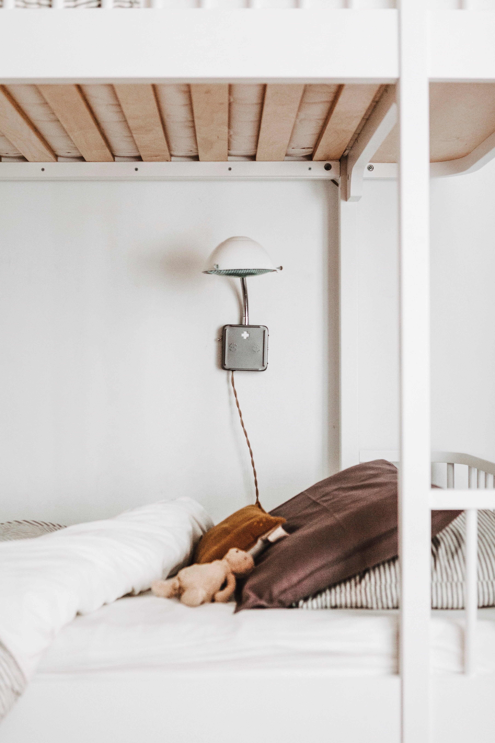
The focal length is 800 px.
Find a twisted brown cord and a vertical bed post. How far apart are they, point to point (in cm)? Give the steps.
Twisted brown cord: at (248, 443), depth ≈ 226.9 cm
Vertical bed post: at (347, 332), depth ≈ 225.8 cm
Offset across the image ≈ 42.3 cm
Depth offset = 226.9 - 225.8 = 1.1 cm
Straight-line distance = √(offset across the image² + depth offset²) = √(42.3² + 1.1²) = 42.3 cm
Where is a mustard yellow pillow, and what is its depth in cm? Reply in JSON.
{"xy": [235, 533], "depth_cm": 164.7}
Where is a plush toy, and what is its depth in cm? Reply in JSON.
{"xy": [206, 579], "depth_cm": 152.4}
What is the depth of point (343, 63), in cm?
144.1
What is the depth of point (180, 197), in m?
2.316
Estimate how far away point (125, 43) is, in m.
1.435
